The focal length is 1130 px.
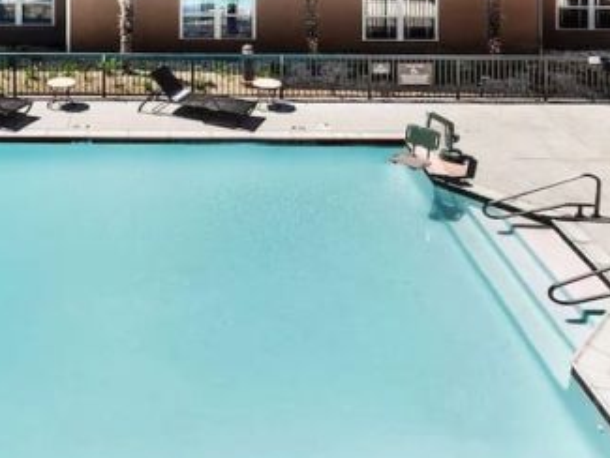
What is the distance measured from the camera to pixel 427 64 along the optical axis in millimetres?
29964

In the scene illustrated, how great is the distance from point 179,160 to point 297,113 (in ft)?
15.4

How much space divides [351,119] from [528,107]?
4880mm

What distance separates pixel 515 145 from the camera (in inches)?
981

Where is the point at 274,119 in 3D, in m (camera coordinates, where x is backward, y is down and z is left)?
(-26.87, -2.59, 0.72)

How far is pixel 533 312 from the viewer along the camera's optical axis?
623 inches

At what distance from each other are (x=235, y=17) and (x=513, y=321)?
2228 centimetres

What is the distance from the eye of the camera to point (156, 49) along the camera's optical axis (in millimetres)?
35853

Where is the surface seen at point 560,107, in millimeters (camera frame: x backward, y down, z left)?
(-29241, -3028, -6313)

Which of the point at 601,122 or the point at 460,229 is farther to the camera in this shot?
the point at 601,122

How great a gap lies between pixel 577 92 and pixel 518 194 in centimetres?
1073

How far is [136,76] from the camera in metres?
29.5

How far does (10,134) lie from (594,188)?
39.8ft

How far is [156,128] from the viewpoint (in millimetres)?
25320

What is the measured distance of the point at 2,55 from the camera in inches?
1072

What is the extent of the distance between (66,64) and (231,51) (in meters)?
7.26

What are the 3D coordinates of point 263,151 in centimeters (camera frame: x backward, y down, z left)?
(-2466, -169, 91)

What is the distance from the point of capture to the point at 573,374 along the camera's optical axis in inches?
526

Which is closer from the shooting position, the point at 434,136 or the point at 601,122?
the point at 434,136

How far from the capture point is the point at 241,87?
97.4ft
